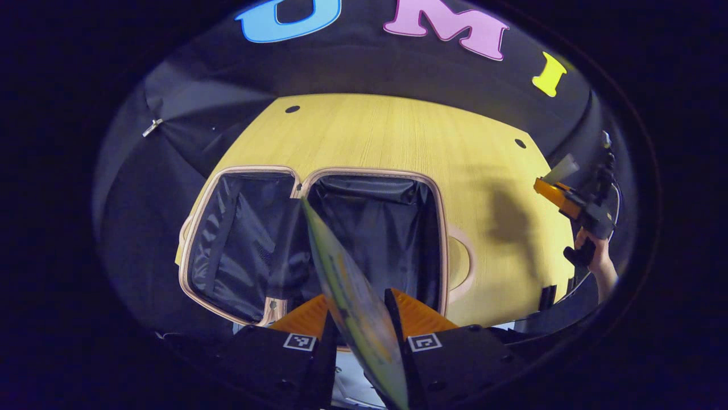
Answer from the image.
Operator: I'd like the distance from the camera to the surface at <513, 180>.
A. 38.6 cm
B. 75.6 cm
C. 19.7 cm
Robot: A
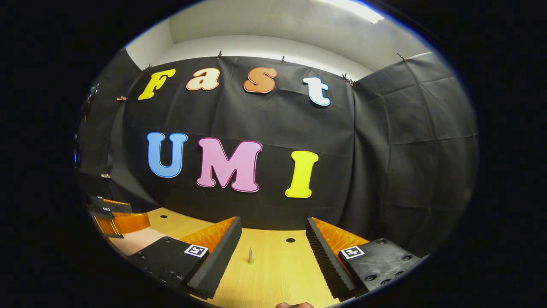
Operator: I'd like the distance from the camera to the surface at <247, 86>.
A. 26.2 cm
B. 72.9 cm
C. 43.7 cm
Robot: B
